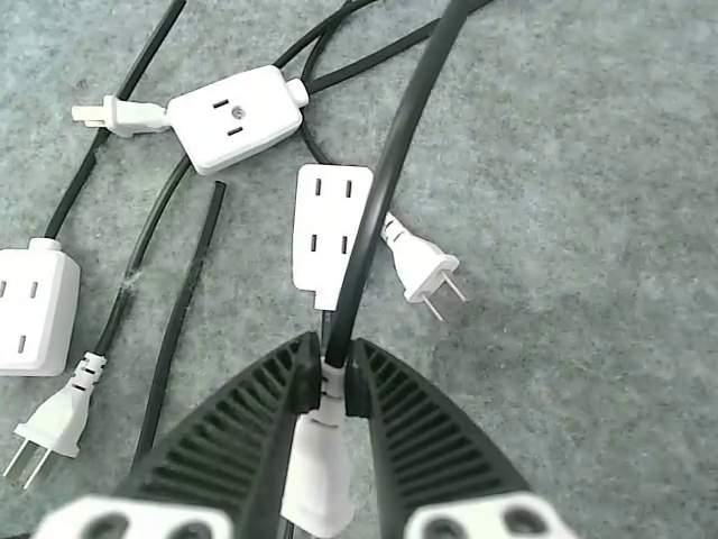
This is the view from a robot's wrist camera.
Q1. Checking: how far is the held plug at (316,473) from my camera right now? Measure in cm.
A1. That's 13.3 cm.

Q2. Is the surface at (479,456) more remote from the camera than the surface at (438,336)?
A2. no

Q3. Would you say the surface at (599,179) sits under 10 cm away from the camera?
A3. no

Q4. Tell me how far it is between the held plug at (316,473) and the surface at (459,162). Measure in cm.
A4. It's about 14.6 cm.

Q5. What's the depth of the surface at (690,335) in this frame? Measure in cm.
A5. About 19.7 cm.

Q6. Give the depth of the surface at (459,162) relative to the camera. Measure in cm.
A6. It's roughly 22.4 cm from the lens.

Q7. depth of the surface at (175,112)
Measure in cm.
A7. The camera is 20.8 cm from the surface at (175,112).

